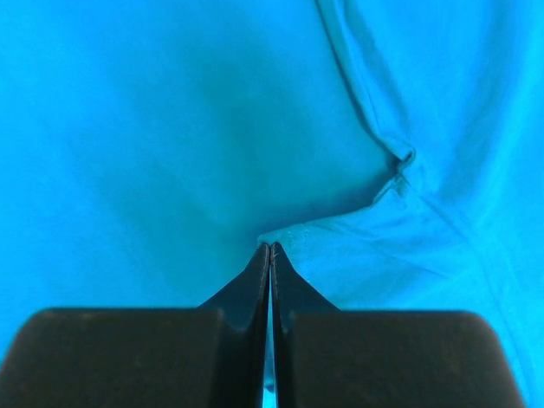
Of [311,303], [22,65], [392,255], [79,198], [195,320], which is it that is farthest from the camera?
[392,255]

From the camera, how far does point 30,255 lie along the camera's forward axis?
15.3 cm

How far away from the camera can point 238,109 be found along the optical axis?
0.14 metres

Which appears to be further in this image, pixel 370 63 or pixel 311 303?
pixel 370 63

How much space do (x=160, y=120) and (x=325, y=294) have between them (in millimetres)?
112

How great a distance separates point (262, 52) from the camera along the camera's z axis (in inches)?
5.15

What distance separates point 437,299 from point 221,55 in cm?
16.0

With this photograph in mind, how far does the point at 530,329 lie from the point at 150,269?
0.22 m

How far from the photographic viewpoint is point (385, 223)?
0.527 ft

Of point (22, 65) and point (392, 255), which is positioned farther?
point (392, 255)

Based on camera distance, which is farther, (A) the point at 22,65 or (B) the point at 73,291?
(B) the point at 73,291

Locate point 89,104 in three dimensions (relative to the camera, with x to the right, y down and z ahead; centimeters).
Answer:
(-7.1, -3.9, 13.2)

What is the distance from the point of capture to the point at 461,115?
0.14 meters

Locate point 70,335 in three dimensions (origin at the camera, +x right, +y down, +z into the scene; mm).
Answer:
(-19, 13, 32)

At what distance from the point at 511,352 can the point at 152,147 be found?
235 millimetres

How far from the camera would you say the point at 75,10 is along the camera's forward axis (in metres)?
0.12

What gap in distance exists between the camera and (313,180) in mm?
153

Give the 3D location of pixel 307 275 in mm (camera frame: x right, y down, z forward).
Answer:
(17, 35, 167)

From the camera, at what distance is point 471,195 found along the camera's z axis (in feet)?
0.52

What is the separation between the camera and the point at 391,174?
0.15 m

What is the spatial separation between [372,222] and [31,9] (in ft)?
0.52

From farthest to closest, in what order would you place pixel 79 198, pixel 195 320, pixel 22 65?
pixel 79 198
pixel 22 65
pixel 195 320

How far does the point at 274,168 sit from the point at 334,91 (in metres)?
0.04
